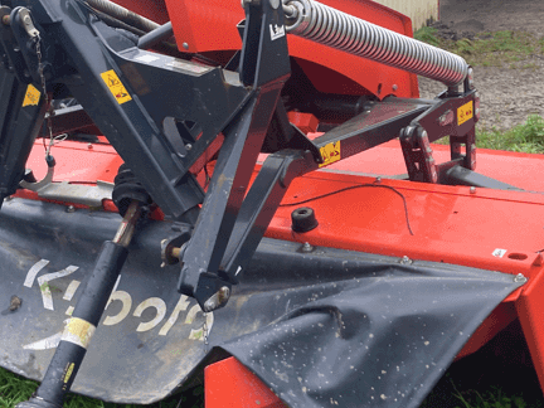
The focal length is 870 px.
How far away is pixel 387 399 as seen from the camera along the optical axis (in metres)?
2.39

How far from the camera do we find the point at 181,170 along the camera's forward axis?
8.93 ft

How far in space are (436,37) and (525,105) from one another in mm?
3521

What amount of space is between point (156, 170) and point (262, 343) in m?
0.64

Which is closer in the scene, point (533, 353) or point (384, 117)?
point (533, 353)

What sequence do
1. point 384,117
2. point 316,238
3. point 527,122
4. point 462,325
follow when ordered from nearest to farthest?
point 462,325 < point 316,238 < point 384,117 < point 527,122

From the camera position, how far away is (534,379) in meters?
2.95

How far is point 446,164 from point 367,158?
1.54 ft

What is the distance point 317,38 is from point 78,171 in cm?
152

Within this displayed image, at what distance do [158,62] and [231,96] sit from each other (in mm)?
291

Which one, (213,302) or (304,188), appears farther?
(304,188)

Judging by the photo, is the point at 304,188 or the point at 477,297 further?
the point at 304,188

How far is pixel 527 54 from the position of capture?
29.1ft

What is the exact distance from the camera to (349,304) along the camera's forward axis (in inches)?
101

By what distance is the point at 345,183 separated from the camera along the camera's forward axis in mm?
3297

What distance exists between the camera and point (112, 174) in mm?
3758

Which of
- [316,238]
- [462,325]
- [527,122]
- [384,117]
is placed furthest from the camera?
[527,122]

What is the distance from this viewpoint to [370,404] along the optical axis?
2.40m

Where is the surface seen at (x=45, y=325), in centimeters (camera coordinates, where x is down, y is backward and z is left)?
(44, -314, 82)

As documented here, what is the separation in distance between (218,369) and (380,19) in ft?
5.79

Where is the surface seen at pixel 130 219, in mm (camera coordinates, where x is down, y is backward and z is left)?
(53, -2880, 467)

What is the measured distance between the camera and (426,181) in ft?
11.1

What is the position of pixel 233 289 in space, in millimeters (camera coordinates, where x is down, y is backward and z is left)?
(291, -2950, 130)
